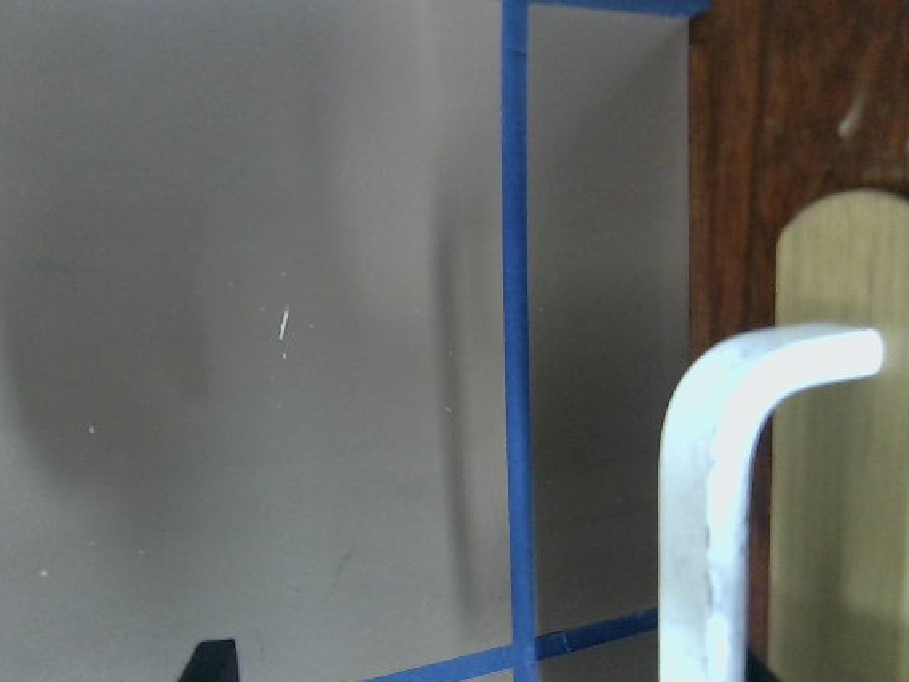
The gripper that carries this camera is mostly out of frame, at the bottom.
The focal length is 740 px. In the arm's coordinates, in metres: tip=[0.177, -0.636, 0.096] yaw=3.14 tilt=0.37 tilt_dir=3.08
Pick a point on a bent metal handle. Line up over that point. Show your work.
Bent metal handle: at (718, 527)
Spot straight below the gripper: (333, 518)
Error right in the image ≈ 0.033 m
Error up in the image ≈ 0.035 m
Image right, in the arm's axes = (cos(yaw), sin(yaw)) = (cos(3.14), sin(3.14)) = (-1.000, 0.002)
Image up, in the arm's axes = (-sin(yaw), cos(yaw)) = (-0.002, -1.000)
Move = error right × image right + error up × image up = 0.033 × (-1.000, 0.002) + 0.035 × (-0.002, -1.000) = (-0.033, -0.035) m
Goal = tip + move = (0.177, -0.636) + (-0.033, -0.035) = (0.144, -0.671) m
Distance to move = √((-0.033)² + (-0.035)²) = 0.048 m
Lined up to begin with (within 0.02 m)? 0.048 ≥ 0.02, so no
